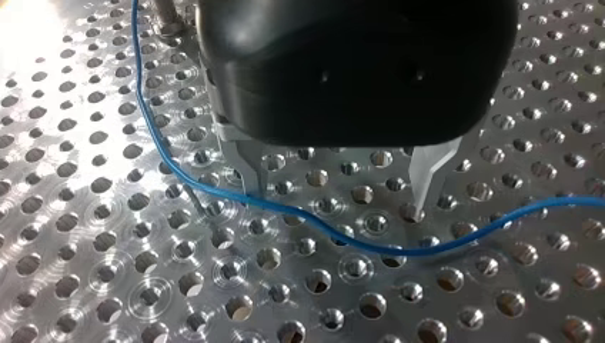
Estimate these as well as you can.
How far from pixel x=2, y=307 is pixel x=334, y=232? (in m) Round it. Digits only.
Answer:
0.12
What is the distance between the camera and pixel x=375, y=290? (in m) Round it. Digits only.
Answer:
0.15
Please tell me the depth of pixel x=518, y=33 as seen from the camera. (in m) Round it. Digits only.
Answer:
0.22
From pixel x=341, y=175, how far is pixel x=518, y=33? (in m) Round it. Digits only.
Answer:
0.13
